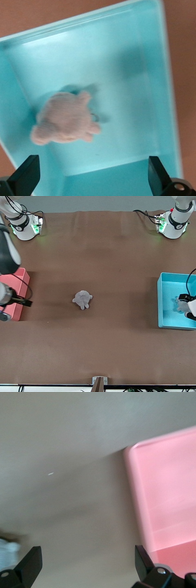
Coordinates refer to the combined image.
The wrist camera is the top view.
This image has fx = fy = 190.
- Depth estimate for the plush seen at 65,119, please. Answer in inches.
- The plush seen at 65,119 lies at roughly 11.0 in from the camera.
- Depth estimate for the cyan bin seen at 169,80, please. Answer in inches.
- The cyan bin seen at 169,80 lies at roughly 9.1 in from the camera.
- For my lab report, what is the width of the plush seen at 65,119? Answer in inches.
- The width of the plush seen at 65,119 is 3.5 in.
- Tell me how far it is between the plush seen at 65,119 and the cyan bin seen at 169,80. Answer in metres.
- As the crow flies, the plush seen at 65,119 to the cyan bin seen at 169,80 is 0.158 m.
